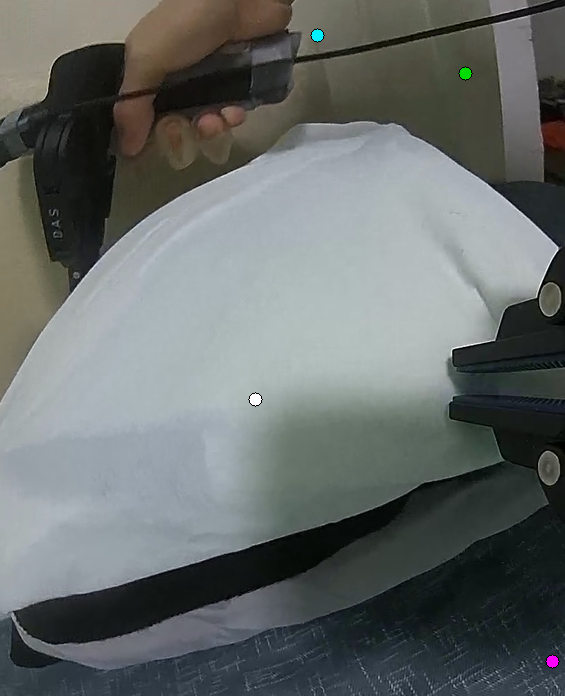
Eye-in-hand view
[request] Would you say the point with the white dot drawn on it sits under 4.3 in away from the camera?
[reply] No.
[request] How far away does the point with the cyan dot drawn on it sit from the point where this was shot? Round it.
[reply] 15 in.
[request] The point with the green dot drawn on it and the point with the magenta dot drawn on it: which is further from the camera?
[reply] The point with the green dot drawn on it.
